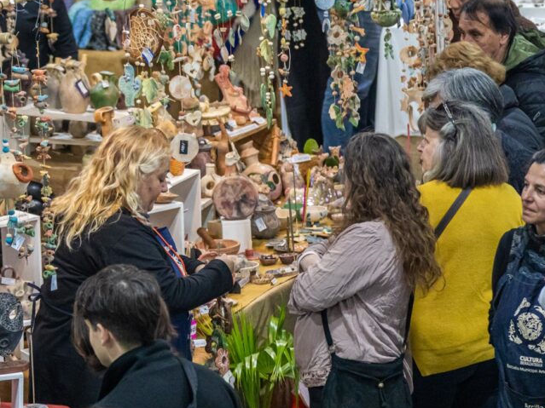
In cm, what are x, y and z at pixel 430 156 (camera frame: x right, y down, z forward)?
(44, -13, 777)

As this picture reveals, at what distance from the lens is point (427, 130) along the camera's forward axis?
25.5 ft

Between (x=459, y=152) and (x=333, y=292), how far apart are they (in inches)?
24.0

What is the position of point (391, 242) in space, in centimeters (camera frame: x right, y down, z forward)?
(31, 10, 720)

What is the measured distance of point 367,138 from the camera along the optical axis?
23.7 feet

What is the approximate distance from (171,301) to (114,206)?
30cm

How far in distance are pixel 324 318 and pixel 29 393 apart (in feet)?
3.72

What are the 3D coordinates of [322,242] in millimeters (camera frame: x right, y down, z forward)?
(141, 108, 7751)

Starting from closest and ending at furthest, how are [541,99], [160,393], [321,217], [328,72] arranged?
[160,393]
[541,99]
[321,217]
[328,72]

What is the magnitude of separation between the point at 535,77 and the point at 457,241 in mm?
2167

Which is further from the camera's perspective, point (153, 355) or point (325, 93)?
point (325, 93)

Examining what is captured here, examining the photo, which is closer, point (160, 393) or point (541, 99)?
point (160, 393)

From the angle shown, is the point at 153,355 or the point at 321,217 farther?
the point at 321,217

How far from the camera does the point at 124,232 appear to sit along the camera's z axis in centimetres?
733

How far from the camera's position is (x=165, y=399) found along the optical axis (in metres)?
5.44

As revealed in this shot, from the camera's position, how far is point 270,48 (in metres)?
10.3

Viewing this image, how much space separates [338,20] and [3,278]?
2.67 m

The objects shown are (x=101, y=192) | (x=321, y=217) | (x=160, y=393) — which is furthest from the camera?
(x=321, y=217)

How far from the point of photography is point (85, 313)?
18.5 feet

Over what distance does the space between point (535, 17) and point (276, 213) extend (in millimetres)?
6193

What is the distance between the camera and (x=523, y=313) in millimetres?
7050

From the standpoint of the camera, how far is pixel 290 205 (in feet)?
35.4

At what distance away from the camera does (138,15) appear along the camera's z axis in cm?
921
